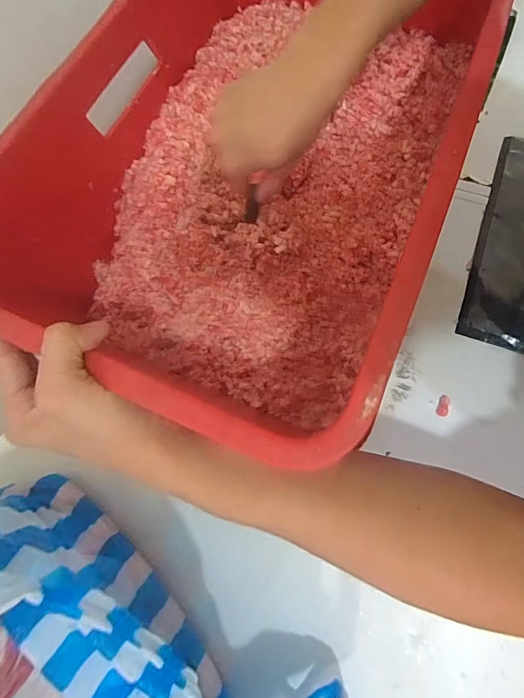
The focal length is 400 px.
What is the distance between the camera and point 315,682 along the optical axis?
0.432 m

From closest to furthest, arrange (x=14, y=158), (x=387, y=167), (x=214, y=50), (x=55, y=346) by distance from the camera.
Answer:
(x=55, y=346)
(x=14, y=158)
(x=387, y=167)
(x=214, y=50)

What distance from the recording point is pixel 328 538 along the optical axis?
0.936 ft

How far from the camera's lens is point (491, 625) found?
0.275 m

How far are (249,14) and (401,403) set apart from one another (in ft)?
1.703

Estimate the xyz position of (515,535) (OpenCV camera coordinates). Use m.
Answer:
(0.166, 0.115, 0.277)

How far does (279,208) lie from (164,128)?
0.511 feet

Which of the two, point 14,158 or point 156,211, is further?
point 156,211

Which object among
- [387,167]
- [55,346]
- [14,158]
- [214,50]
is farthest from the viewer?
[214,50]

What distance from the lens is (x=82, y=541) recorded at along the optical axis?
0.430 meters

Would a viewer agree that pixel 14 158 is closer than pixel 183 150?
Yes

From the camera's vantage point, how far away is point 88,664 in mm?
399

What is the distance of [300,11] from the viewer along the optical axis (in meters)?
0.432

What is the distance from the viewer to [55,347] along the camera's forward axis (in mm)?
247

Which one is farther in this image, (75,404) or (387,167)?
(387,167)

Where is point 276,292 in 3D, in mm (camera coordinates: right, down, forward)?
(18, -70, 450)

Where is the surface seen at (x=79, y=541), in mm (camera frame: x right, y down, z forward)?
(-158, 158, 427)

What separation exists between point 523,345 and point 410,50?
0.370 metres

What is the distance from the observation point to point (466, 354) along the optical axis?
0.448 meters

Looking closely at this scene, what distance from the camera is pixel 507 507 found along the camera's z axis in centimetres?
29.4

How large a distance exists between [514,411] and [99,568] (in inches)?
16.59

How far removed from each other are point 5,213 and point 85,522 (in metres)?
0.298

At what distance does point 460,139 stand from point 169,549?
463 mm
